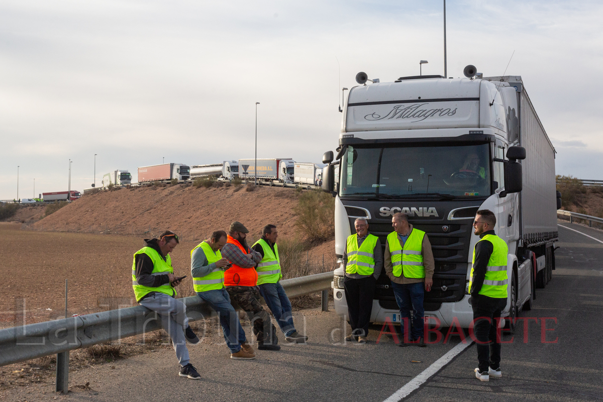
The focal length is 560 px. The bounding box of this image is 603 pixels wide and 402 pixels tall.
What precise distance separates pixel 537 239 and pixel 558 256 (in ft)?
43.2

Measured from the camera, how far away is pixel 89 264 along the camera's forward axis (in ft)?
81.4

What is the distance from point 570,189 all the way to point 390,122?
69.7 metres

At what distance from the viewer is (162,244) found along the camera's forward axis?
6.24 metres

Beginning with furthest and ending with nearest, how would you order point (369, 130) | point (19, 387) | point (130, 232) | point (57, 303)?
point (130, 232), point (57, 303), point (369, 130), point (19, 387)

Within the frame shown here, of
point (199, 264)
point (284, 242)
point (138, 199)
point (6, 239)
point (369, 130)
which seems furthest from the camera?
point (138, 199)

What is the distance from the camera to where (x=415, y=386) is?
5.66m

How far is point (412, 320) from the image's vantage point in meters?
7.64

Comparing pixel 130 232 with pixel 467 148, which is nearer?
pixel 467 148

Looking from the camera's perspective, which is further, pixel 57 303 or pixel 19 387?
pixel 57 303

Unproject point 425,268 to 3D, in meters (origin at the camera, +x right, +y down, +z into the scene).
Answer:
(1.65, 0.89, 7.48)

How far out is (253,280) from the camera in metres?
7.39

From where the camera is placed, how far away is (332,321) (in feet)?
30.9

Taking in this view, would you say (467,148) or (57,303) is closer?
(467,148)

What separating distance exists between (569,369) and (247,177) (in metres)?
63.5

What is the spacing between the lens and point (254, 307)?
7.30 meters

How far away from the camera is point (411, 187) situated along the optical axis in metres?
7.89

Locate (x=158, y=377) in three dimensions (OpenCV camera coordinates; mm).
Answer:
(-1538, 1894, 6031)

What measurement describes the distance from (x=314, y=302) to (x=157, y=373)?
5.75m

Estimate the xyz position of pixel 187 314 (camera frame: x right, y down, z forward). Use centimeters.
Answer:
(-143, 141, 702)

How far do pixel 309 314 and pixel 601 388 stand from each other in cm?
537

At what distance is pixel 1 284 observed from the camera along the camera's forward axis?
57.0ft

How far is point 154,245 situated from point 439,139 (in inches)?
166
